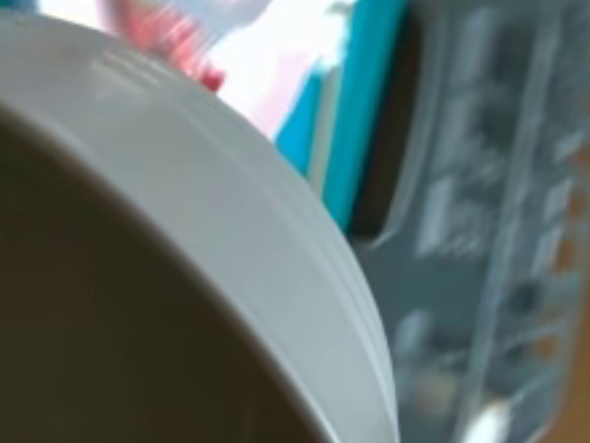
Camera distance of the spot at pixel (286, 350)?
Answer:
3.0 in
Camera distance of the spot at pixel (52, 268)?
Answer:
5.2 in
Camera distance of the spot at pixel (449, 369)?
Answer:
20.4 in
Camera distance of the spot at pixel (425, 116)?
Answer:
21.0 in
Camera distance of the spot at pixel (521, 177)?
Answer:
20.1 in
Camera distance of the spot at pixel (580, 361)?
Answer:
42.9 in
Give me the depth of the spot at pixel (561, 308).
Answer:
37.5 in
